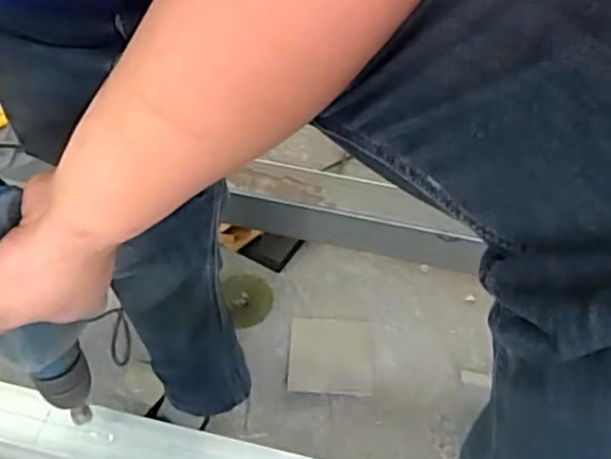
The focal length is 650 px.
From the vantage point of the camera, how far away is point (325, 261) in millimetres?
1324

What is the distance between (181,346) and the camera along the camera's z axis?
86.9cm

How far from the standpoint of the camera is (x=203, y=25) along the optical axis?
24.5 centimetres

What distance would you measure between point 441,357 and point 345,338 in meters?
0.177

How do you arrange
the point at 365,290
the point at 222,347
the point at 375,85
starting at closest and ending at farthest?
the point at 375,85 → the point at 222,347 → the point at 365,290

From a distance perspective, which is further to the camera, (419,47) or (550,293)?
(419,47)

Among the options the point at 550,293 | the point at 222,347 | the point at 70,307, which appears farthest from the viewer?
the point at 222,347

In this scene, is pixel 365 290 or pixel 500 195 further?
pixel 365 290

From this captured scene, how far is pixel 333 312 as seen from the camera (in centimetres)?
125.0

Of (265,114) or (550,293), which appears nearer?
(550,293)

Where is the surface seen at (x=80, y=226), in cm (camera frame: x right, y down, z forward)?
(-11.3, -0.1, 32.5)

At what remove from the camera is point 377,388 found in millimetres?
1143

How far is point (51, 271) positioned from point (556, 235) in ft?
0.852

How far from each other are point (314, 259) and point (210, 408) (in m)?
0.419

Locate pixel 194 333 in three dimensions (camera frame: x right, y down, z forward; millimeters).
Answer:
(-143, 134, 841)

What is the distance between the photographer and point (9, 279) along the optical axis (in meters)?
0.354

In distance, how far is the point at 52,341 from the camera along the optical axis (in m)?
0.434

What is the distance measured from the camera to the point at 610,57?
6.70 inches

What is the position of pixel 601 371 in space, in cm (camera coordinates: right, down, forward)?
(10.0, 4.8, 22.1)

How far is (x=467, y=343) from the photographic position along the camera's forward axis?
121.8 cm

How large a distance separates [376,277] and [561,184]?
3.681 ft

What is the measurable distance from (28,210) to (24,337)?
10.1 cm

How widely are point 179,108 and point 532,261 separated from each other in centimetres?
14.9
